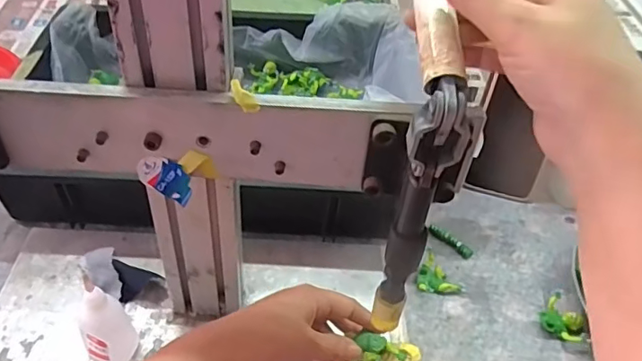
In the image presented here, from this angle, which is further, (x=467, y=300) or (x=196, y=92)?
(x=467, y=300)

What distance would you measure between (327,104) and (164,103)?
9.1 centimetres

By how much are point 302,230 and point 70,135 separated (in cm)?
27.6

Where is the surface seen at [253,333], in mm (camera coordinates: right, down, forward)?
(-46, 104, 362)

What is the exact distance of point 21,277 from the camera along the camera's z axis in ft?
1.547

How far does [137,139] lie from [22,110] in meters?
0.066

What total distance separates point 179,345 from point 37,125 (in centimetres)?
16.3

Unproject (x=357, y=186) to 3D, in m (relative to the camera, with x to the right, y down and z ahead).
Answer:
(0.022, 0.004, 0.331)

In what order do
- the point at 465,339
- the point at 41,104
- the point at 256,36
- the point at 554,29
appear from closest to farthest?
1. the point at 554,29
2. the point at 41,104
3. the point at 465,339
4. the point at 256,36

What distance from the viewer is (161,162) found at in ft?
1.067

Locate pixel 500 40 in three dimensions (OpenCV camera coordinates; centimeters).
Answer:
(7.5, -5.9, 23.1)

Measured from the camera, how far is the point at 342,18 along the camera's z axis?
664mm

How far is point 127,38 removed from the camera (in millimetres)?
279

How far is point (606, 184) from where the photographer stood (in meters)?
0.217

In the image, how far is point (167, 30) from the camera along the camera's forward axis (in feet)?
0.908

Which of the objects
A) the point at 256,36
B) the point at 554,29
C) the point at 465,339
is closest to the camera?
the point at 554,29

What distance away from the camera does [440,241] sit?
551mm

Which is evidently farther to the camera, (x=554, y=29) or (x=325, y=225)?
(x=325, y=225)

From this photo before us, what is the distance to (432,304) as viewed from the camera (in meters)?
0.500

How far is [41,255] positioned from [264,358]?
26.3 centimetres

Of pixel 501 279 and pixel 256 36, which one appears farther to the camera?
pixel 256 36

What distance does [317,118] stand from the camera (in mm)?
306

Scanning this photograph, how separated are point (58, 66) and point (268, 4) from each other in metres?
0.338
